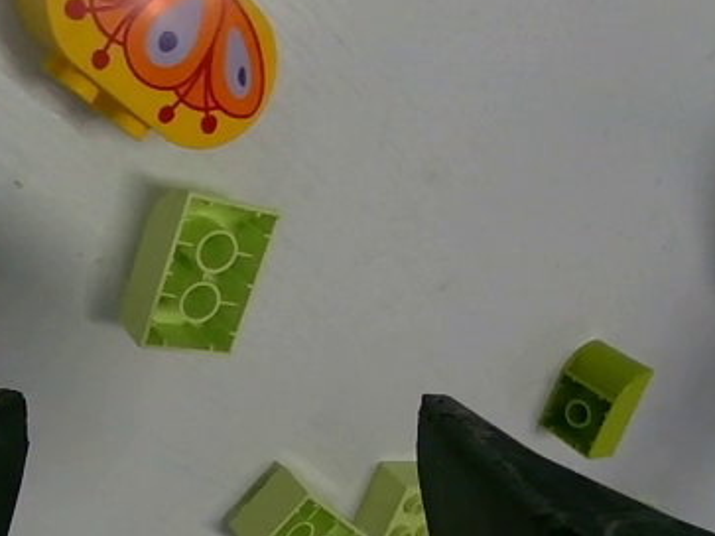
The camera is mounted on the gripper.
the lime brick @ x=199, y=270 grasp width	35mm
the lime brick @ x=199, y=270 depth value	224mm
